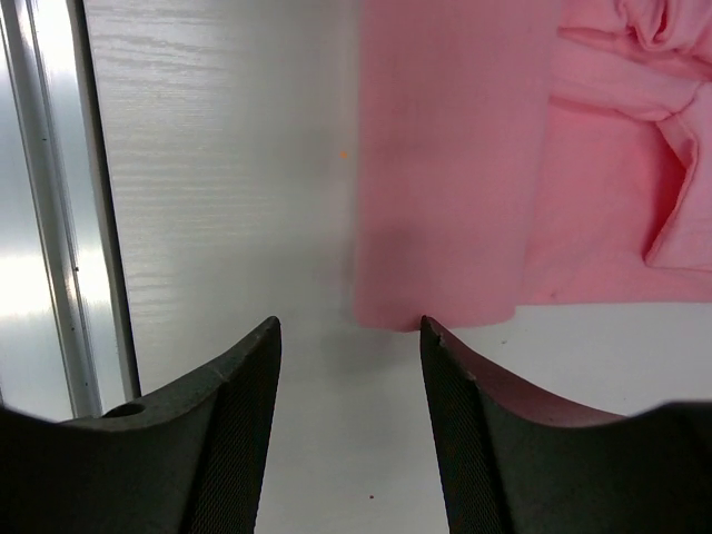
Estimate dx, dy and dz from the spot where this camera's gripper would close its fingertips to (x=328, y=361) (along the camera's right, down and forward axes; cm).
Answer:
(-0.9, 1.9, 3.5)

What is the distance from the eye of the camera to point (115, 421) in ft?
0.218

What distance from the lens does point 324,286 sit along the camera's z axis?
17.7 centimetres

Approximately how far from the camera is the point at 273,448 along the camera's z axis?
18.5 centimetres

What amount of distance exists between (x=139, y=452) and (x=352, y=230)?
0.430ft

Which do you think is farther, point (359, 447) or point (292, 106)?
point (359, 447)

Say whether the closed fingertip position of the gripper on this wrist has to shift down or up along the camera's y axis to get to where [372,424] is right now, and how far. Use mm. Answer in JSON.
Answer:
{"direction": "down", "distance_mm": 50}

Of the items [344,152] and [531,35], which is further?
[344,152]

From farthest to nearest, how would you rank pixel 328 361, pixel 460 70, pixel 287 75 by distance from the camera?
pixel 328 361
pixel 287 75
pixel 460 70

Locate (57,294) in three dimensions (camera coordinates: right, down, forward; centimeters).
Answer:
(-10.2, 0.9, 14.8)

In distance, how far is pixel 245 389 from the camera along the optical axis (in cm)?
10.0

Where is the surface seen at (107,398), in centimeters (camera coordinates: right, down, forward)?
(-9.2, 4.9, 16.1)

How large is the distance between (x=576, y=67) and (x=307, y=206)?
125 millimetres

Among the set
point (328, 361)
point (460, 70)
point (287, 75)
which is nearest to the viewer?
point (460, 70)

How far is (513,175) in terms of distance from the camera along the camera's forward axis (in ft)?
0.496

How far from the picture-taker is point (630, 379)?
0.783 feet

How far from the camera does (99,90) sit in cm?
14.0

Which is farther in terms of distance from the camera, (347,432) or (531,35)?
(347,432)

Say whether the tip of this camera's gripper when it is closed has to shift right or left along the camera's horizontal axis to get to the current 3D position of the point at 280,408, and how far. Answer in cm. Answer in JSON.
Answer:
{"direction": "left", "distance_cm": 2.9}

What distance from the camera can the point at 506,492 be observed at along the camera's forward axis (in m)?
0.067

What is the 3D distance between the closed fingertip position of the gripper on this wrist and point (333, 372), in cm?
4.4

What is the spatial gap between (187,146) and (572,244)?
0.171 meters

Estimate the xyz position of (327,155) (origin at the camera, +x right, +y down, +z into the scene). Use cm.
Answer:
(-1.0, -4.3, 16.6)

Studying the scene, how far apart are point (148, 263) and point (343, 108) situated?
0.092 m

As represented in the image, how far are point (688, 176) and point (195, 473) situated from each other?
0.738 ft

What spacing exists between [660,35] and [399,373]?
0.184m

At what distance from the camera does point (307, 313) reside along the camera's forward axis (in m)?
0.177
